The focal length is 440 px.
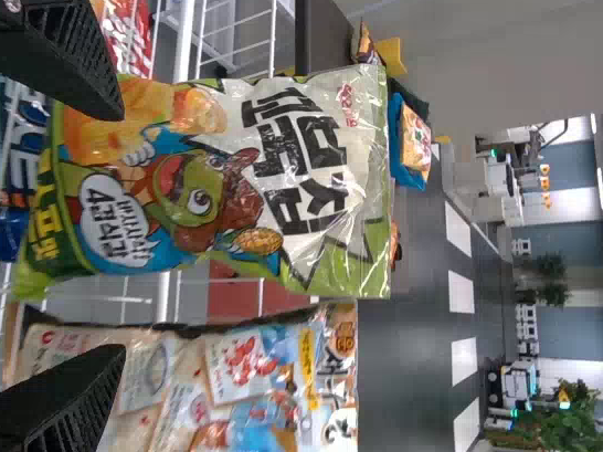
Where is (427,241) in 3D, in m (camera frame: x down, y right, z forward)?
(0.172, 1.395, 4.815)

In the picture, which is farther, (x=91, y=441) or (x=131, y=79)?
(x=131, y=79)

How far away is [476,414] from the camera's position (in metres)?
5.766

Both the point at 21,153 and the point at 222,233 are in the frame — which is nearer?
the point at 222,233

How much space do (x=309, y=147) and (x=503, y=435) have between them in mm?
7300

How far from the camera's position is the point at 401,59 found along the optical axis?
1565mm

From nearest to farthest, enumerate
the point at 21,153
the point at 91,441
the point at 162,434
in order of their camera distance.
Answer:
the point at 91,441 < the point at 162,434 < the point at 21,153

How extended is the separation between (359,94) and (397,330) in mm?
3741

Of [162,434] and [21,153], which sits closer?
[162,434]

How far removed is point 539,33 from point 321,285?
59.31 inches

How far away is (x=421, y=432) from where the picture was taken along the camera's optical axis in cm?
401.9

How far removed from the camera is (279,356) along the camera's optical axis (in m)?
0.232

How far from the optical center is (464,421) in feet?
17.315

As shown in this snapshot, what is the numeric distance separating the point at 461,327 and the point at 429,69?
471.2cm

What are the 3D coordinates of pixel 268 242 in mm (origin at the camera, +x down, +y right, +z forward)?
(9, -17, 233)

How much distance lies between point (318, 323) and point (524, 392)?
25.142 ft

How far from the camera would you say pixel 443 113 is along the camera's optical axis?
5.970 ft

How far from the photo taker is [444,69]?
1.585 meters

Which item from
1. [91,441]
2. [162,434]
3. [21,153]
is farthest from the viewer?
[21,153]

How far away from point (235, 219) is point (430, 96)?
1.676 meters

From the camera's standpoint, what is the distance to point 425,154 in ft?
4.527

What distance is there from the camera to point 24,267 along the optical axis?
0.242 m

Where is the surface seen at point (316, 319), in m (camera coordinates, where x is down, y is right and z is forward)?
(0.053, 0.008, 0.244)
